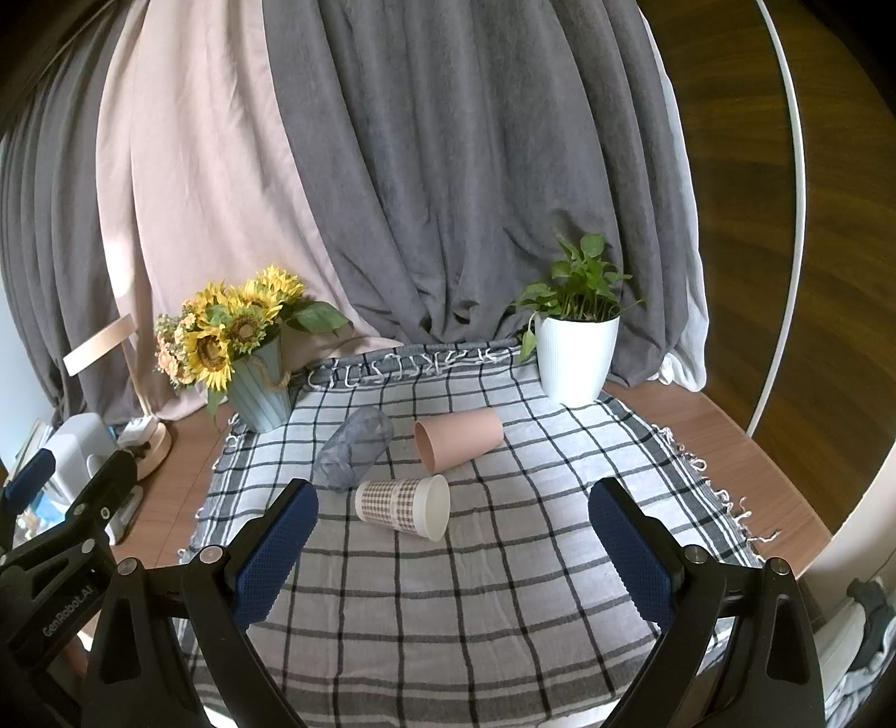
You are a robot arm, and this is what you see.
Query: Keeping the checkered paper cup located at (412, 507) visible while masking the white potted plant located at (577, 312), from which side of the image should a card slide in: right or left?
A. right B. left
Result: A. right
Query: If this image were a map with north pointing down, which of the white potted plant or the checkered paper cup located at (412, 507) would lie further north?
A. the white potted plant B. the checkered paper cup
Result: B. the checkered paper cup
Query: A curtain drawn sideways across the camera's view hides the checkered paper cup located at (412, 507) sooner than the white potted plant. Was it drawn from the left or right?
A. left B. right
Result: A. left
